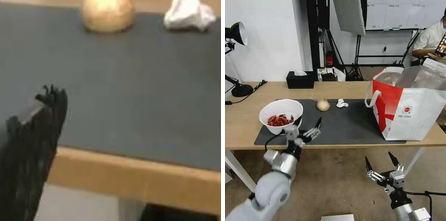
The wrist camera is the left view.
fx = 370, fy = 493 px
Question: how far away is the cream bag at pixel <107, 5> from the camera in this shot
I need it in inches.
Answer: ~21.6in

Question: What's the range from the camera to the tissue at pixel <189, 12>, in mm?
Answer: ~529mm

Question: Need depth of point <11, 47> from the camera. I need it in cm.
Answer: ~53.3cm

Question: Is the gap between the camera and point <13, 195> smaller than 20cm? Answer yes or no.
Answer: yes

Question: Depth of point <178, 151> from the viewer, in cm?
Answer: ~27.2cm

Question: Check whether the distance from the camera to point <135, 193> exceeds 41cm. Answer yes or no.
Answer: no

